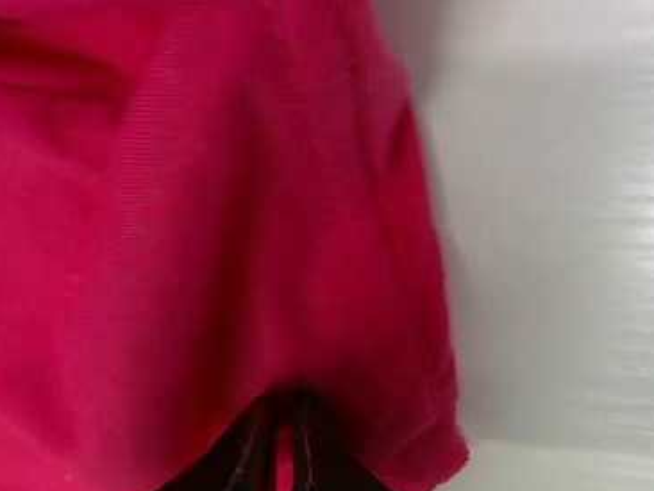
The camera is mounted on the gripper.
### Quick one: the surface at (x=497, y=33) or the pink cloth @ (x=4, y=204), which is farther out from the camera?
pink cloth @ (x=4, y=204)

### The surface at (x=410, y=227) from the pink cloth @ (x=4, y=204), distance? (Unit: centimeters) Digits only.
8.5

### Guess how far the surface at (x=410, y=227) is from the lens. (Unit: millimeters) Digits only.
128

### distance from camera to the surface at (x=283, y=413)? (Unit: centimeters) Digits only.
13.2

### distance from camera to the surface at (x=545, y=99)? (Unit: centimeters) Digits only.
11.3

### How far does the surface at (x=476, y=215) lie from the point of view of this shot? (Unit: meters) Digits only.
0.122

